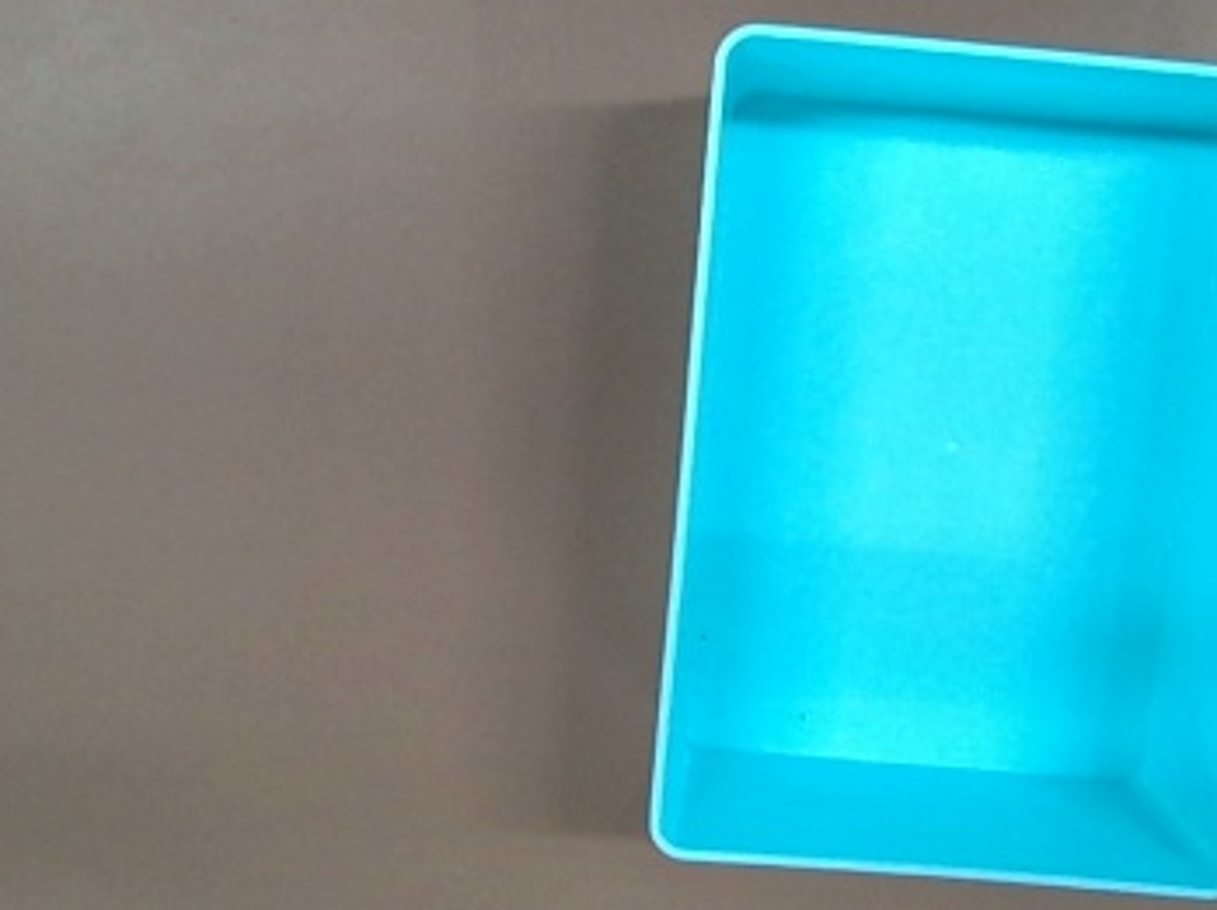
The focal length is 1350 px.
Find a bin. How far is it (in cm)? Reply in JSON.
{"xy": [971, 468], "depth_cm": 61.4}
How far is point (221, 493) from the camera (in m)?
0.615
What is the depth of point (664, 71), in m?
0.585
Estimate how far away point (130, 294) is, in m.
0.601
